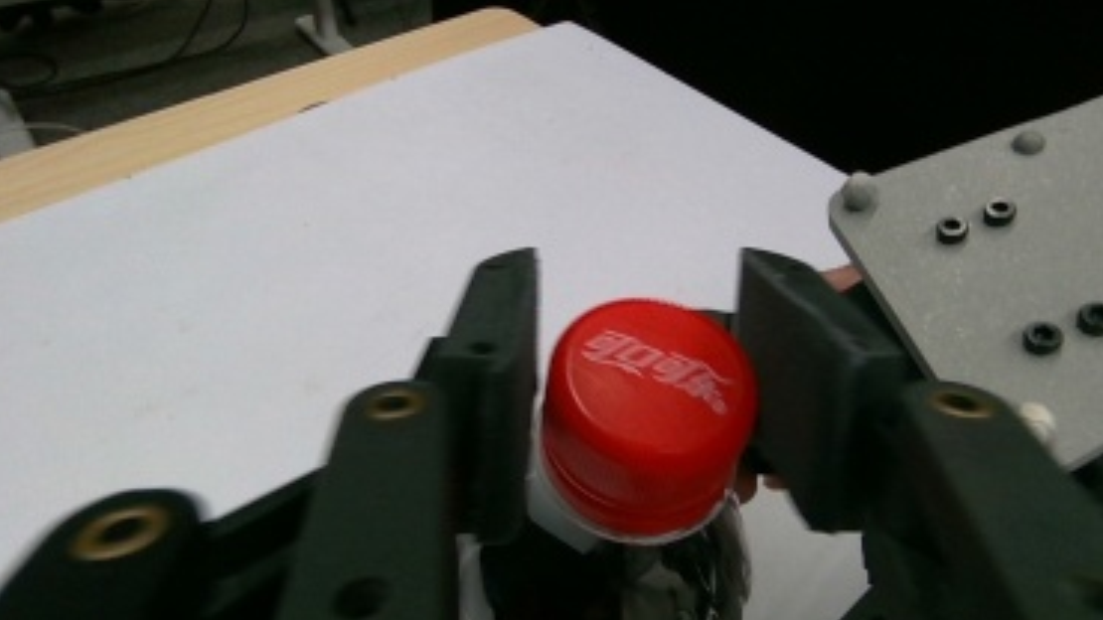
### how wide is the red cap, more than 6.3 centimeters? Write 1 for yes and 0 for no.
0

